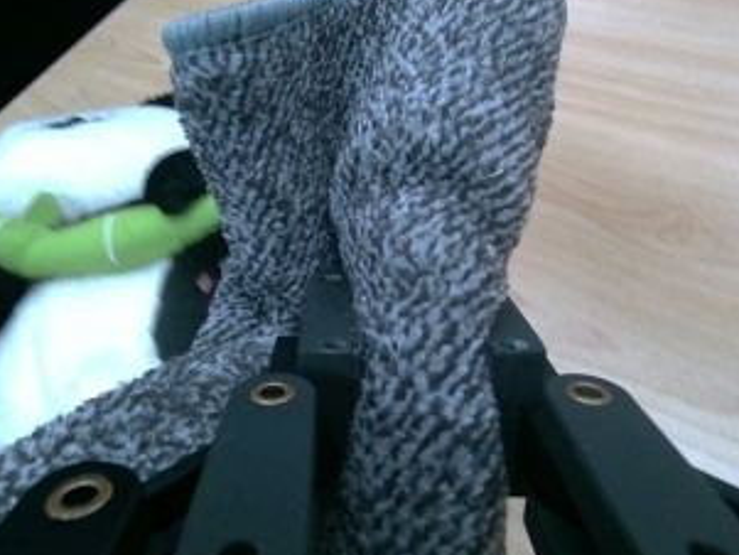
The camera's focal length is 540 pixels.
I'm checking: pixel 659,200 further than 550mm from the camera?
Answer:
Nope.
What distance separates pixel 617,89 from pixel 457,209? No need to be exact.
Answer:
Approximately 237mm.
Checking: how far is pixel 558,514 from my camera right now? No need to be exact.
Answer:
Approximately 68mm.
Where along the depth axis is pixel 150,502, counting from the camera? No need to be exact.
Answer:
Approximately 61mm.
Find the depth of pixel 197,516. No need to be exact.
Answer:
Approximately 51mm.
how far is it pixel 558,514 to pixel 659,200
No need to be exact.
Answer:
Approximately 204mm.
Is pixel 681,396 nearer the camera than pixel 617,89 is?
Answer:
Yep.
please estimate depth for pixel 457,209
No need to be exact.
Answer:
Approximately 80mm.
